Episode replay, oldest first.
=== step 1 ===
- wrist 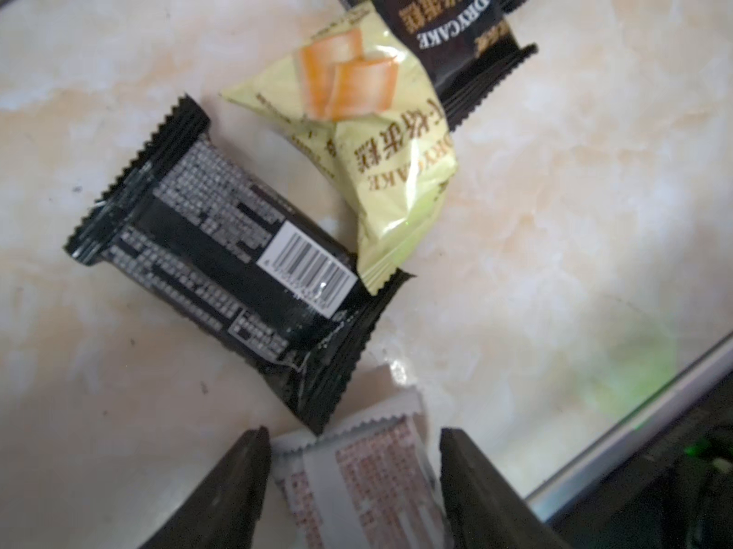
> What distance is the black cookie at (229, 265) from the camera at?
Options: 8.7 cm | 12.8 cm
8.7 cm
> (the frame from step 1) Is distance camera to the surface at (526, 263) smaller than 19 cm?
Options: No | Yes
Yes
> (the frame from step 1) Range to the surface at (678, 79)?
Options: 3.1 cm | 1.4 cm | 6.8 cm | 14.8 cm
14.8 cm
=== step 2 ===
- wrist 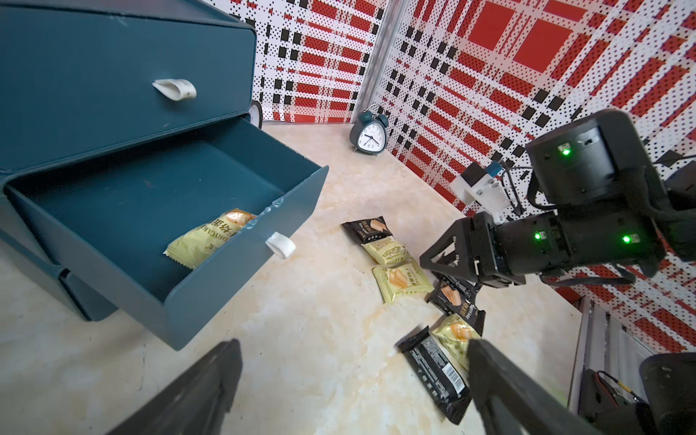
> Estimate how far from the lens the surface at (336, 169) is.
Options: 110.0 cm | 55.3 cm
55.3 cm
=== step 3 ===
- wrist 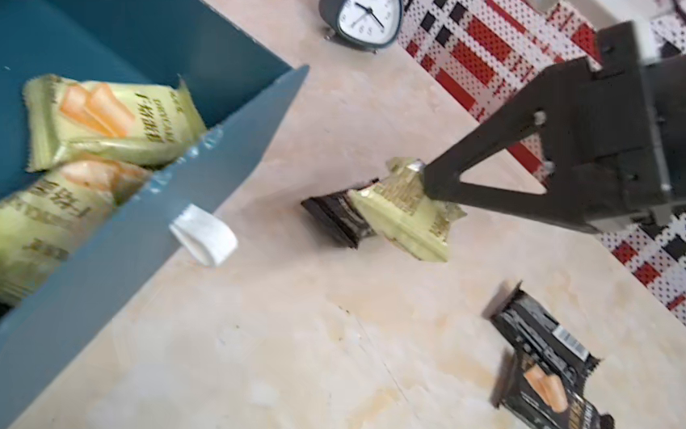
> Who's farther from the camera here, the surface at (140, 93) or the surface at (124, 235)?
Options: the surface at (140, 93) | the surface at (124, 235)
the surface at (140, 93)
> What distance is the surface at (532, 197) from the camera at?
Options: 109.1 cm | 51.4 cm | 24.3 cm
24.3 cm
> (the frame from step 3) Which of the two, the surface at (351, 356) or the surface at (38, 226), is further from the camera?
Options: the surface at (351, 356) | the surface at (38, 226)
the surface at (351, 356)
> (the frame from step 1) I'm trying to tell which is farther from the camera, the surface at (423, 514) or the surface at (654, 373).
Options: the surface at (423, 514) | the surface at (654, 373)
the surface at (654, 373)
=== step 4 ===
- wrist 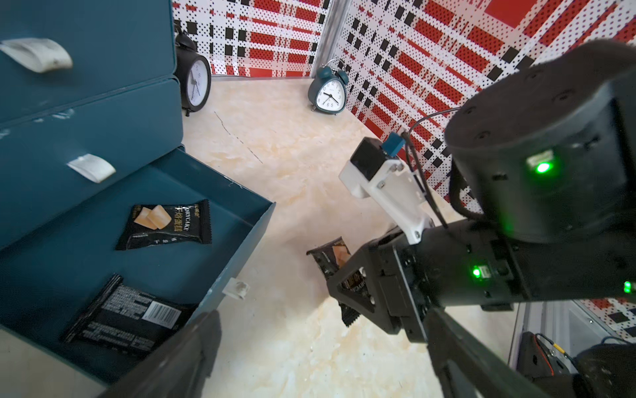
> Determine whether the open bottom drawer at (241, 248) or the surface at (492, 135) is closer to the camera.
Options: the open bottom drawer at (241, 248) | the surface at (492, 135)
the surface at (492, 135)
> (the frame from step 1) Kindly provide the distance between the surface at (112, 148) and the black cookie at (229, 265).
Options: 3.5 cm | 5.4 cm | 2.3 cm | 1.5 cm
5.4 cm
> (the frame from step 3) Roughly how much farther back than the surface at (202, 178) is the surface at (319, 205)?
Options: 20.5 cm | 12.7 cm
20.5 cm
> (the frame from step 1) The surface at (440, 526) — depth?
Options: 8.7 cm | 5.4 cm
8.7 cm
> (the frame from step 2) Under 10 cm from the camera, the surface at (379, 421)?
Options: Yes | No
No
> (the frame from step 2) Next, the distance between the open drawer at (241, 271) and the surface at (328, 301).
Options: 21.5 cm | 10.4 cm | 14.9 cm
14.9 cm
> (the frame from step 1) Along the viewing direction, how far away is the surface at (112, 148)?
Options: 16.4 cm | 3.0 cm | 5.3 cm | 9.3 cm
9.3 cm
